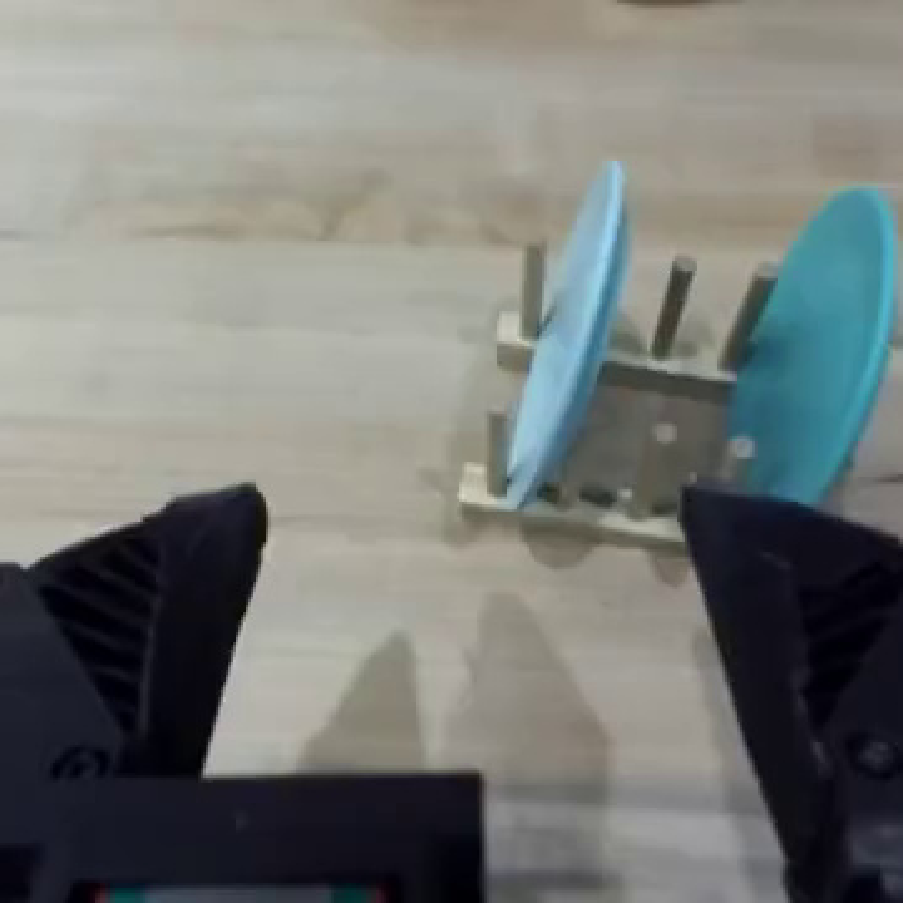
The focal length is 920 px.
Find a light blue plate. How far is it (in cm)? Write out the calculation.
Pixel: (588, 277)
Edges: (531, 499), (617, 163)
Size in the image = sqrt((617 - 531)**2 + (499 - 163)**2) = 347 px
Real size ~ 10.0 cm
Distance from the camera = focal length * real size / size in the image = 920 * 10.0 / 347 = 26.5 cm
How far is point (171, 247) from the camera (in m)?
0.401
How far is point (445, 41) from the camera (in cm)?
46.2
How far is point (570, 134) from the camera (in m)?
0.428
